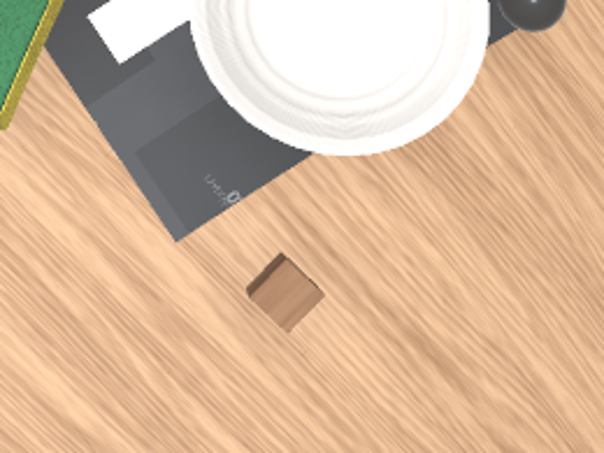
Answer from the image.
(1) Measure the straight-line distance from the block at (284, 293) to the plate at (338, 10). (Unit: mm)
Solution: 160 millimetres
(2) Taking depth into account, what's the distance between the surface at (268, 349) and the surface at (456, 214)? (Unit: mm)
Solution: 136 millimetres
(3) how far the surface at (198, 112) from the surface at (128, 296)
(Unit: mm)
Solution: 111 millimetres
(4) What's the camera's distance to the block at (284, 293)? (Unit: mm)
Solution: 401 millimetres
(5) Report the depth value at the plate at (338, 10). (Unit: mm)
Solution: 411 millimetres
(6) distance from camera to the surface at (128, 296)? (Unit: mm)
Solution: 419 millimetres
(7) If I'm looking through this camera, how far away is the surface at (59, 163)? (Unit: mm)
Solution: 406 millimetres
